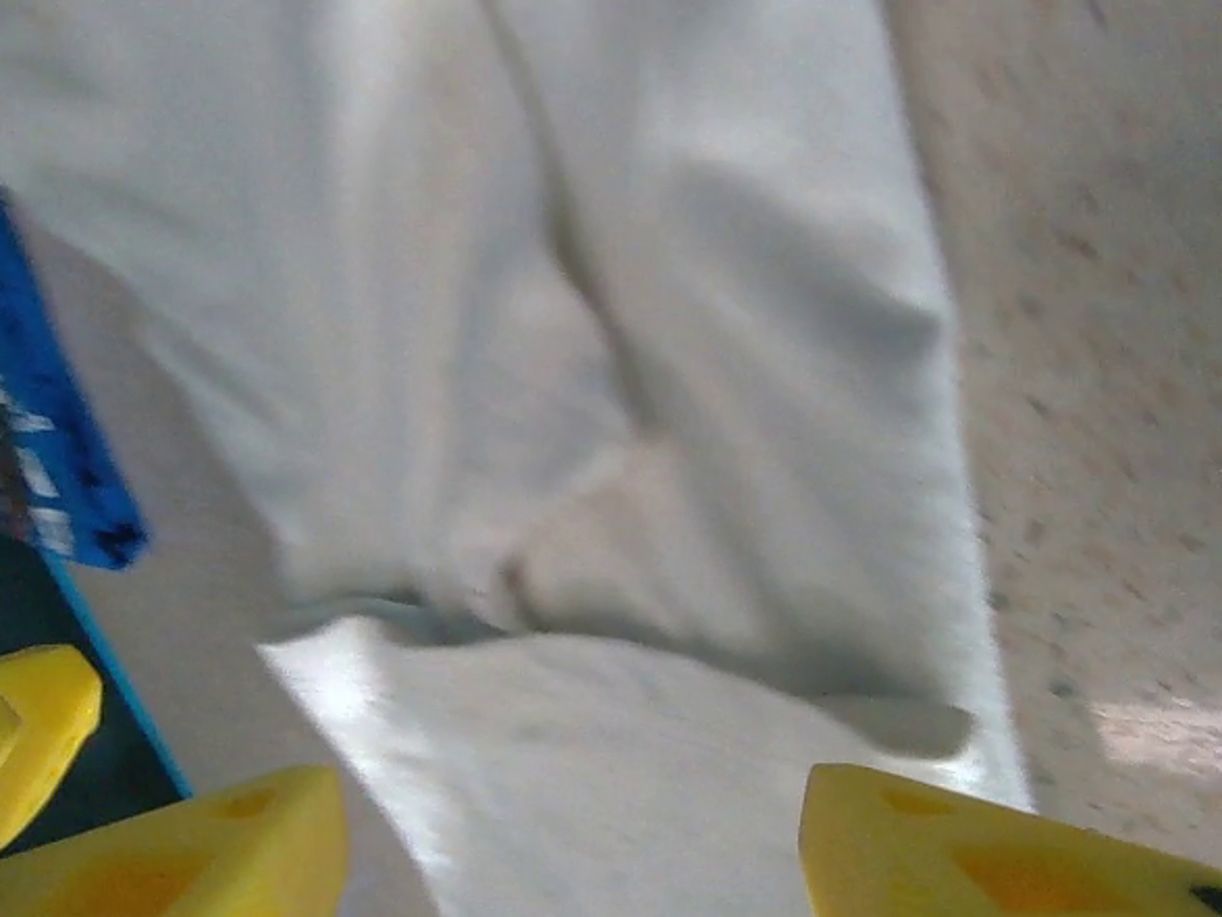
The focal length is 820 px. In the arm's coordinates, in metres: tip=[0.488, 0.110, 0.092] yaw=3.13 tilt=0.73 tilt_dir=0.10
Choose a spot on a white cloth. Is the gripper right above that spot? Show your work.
White cloth: at (724, 308)
Going straight down, the gripper lands at: (859, 529)
Offset right in the image ≈ -0.029 m
Offset up in the image ≈ 0.034 m
Image right, in the arm's axes = (cos(yaw), sin(yaw)) = (cos(3.13), sin(3.13)) = (-1.000, 0.012)
Image up, in the arm's axes = (-sin(yaw), cos(yaw)) = (-0.012, -1.000)
Move = offset right × image right + offset up × image up = -0.029 × (-1.000, 0.012) + 0.034 × (-0.012, -1.000) = (0.029, -0.034) m
New position = tip + move = (0.488, 0.110) + (0.029, -0.034) = (0.517, 0.076) m
Length of the move = √(0.029² + (-0.034)²) = 0.045 m
Lined up (within 0.02 m)? 0.045 ≥ 0.02, so no
